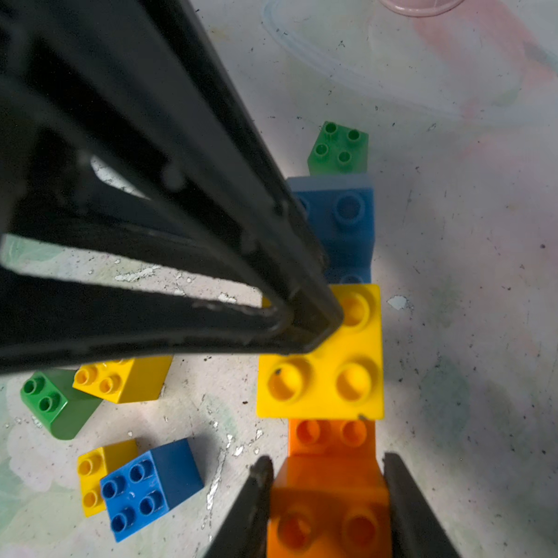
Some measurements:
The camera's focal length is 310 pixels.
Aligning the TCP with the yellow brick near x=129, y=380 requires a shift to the left.
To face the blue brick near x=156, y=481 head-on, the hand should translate 89 mm to the left and 74 mm down.
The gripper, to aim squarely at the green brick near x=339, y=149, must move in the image up.
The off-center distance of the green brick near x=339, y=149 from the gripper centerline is 11 mm to the right.
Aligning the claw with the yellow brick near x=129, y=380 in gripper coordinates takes 115 mm to the left and 40 mm down.
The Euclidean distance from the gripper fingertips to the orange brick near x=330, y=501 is 20 mm.
